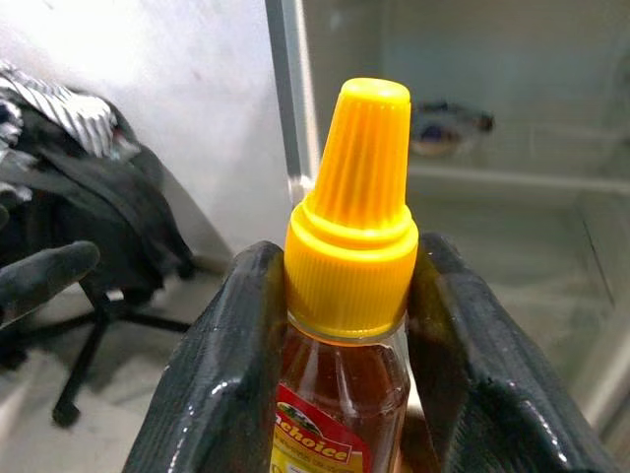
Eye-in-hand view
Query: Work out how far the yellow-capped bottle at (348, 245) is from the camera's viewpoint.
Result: Approximately 72 mm.
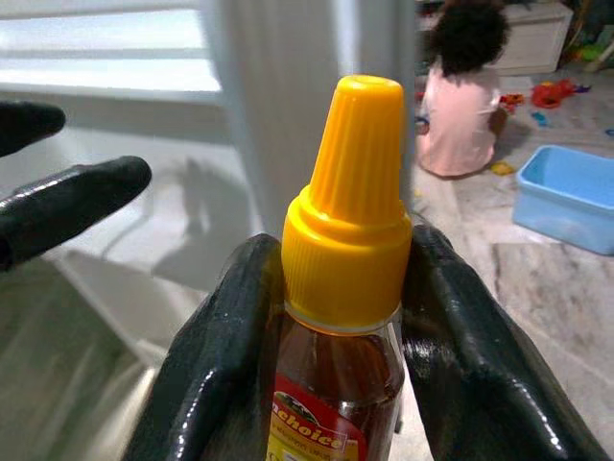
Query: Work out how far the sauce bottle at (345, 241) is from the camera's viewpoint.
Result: Approximately 72 mm.
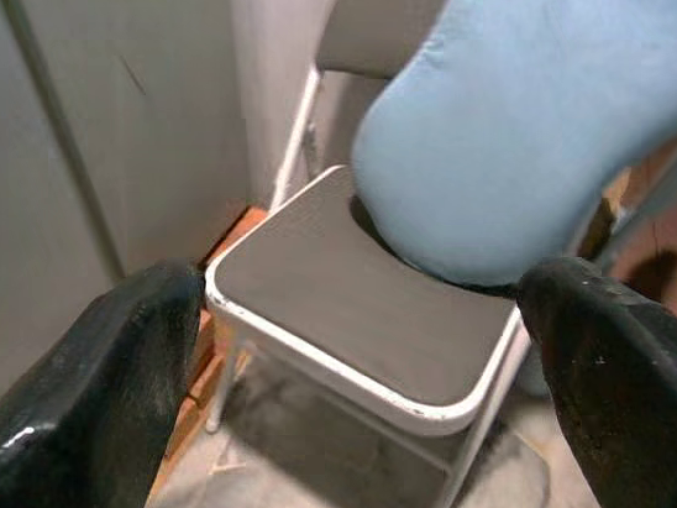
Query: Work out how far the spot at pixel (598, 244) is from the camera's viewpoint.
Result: Approximately 854 mm.
